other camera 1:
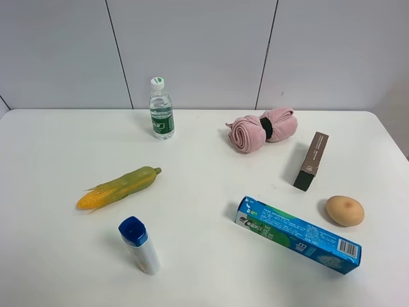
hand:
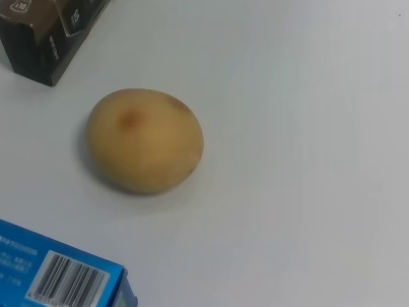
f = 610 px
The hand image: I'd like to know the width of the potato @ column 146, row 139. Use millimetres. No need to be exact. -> 76
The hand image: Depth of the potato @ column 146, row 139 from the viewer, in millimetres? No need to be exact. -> 361
